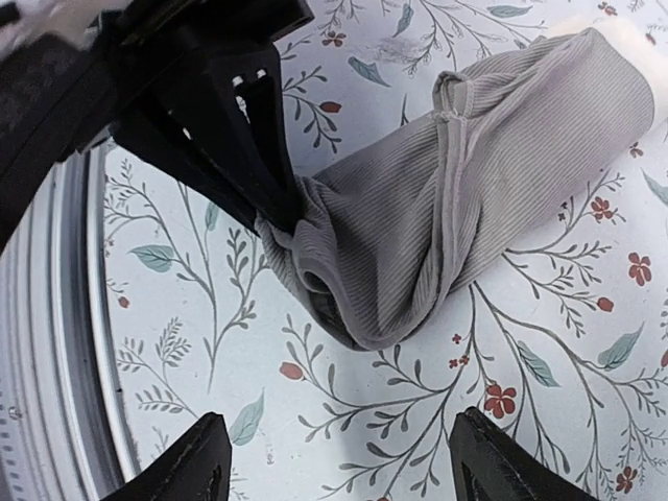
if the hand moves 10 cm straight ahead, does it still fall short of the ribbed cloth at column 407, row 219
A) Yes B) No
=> B)
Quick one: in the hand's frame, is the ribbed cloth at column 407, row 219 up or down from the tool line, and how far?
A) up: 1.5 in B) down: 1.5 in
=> A)
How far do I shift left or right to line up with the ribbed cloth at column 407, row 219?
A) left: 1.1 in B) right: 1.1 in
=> B)
